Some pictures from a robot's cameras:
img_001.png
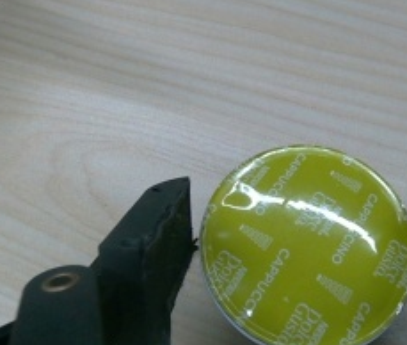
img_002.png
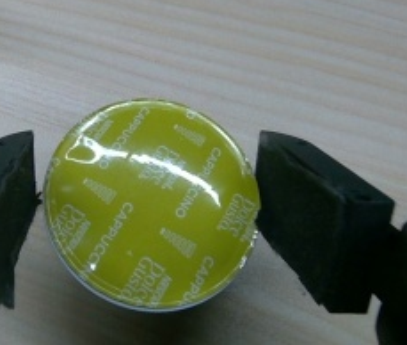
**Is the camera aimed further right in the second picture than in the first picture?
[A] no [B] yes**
[B] yes

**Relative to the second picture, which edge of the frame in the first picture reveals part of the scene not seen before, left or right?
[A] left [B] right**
[A] left

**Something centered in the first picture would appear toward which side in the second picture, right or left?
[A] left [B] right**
[A] left

